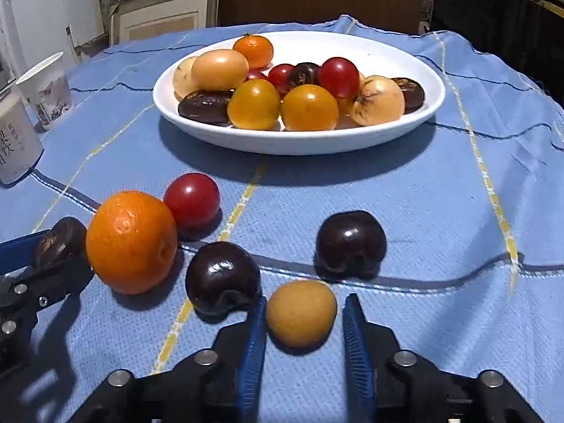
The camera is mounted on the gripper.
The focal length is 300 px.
How wide is the small tan fruit, for grasping purposes (cm)? Number only. 3
Could you estimate how far the red tomato is from the camera (cm)? Number only. 14
